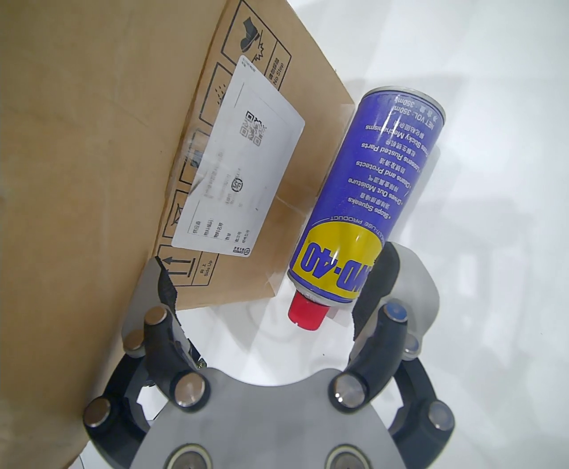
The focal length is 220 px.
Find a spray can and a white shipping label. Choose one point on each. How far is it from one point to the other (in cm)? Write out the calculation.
Spray can: pixel (365, 186), depth ~ 15.3 cm
White shipping label: pixel (241, 176), depth ~ 16.5 cm
Gap in the image plane ~ 9.2 cm
Depth gap = 16.5 - 15.3 = 1.2 cm
Straight-line distance = sqrt(gap in the image plane**2 + depth gap**2) = sqrt(9.2**2 + 1.2**2) = 9.3 cm
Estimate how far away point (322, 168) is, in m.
0.234
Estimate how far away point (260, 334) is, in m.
0.289
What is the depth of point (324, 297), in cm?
17.7
